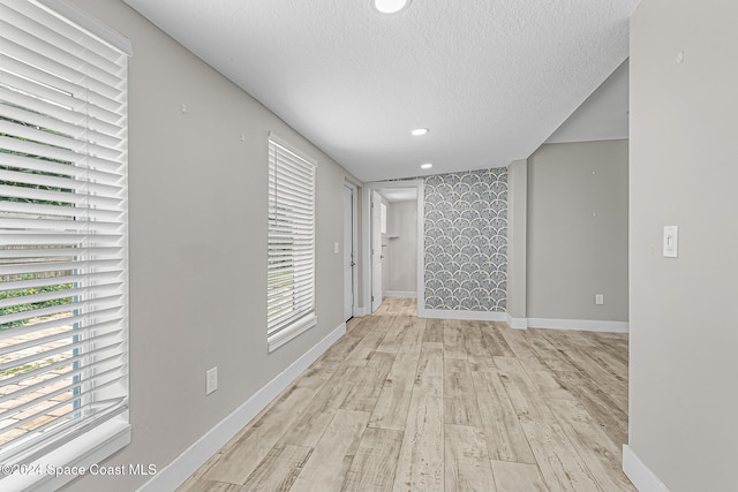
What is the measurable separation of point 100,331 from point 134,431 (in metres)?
0.45

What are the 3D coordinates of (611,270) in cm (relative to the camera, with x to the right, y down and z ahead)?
(316, 32, 457)

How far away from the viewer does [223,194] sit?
2027mm

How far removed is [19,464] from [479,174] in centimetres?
528

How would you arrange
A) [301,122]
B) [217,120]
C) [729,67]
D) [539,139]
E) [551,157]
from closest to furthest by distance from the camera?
1. [729,67]
2. [217,120]
3. [301,122]
4. [539,139]
5. [551,157]

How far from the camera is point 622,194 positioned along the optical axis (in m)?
4.52

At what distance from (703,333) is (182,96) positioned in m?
2.35

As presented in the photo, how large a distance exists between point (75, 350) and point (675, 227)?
2.31m

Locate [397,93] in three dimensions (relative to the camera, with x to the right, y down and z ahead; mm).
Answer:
(186, -1001, 2311)

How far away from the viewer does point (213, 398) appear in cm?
194

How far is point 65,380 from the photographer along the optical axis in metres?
1.28

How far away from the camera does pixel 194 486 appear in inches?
65.3

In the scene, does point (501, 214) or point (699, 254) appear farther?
point (501, 214)

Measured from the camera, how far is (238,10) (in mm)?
1458

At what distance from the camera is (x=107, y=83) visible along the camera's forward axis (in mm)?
1344

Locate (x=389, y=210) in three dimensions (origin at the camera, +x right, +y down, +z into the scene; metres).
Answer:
(0.44, -0.79, 7.74)

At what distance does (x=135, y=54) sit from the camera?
57.0 inches

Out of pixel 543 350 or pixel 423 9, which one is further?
pixel 543 350

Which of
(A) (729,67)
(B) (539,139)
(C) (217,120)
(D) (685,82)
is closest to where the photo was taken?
(A) (729,67)

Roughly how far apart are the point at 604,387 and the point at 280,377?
8.42 feet

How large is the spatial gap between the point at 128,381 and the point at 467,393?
2222 mm

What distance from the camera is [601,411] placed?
239cm

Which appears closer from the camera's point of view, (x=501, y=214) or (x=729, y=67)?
(x=729, y=67)
